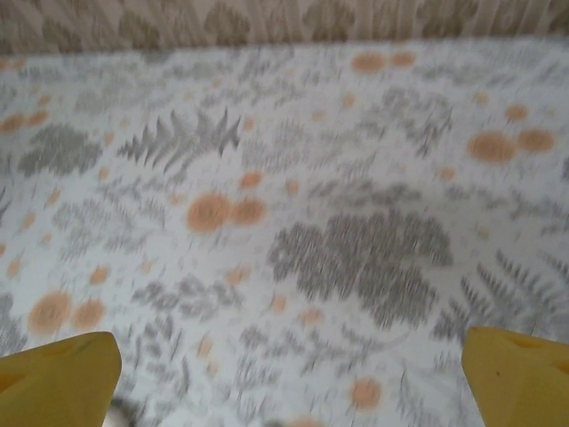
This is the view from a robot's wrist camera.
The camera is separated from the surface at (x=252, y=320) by 28.6 centimeters.
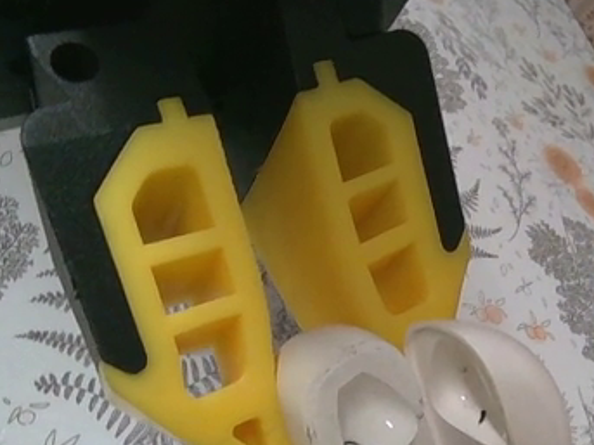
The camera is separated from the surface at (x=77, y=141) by 9.5 centimeters.
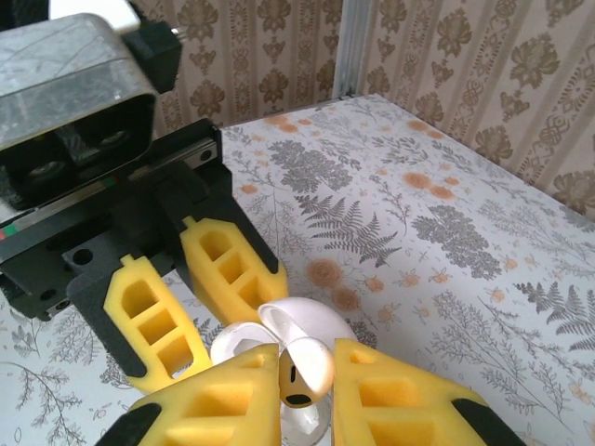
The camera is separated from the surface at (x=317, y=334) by 11.0 centimeters.
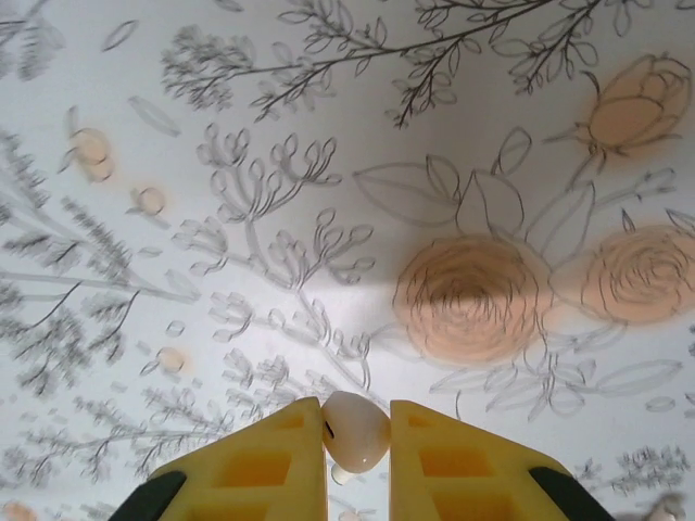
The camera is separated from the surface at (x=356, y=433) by 8.5 centimeters.
